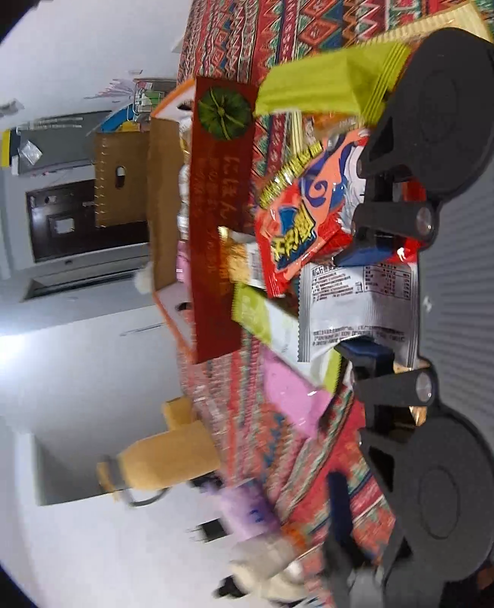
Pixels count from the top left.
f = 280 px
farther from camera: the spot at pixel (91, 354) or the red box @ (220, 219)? the spot at pixel (91, 354)
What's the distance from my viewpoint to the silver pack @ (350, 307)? 0.4 ft
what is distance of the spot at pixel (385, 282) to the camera 0.4 ft
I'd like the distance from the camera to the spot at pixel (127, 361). 9.0 ft
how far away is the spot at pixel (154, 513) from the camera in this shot 6.3 ft
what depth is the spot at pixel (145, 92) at 4.2 ft
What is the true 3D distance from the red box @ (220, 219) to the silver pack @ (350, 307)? 0.7 ft
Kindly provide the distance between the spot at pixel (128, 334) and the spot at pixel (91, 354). 1.6 ft
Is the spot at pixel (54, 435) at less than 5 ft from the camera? no
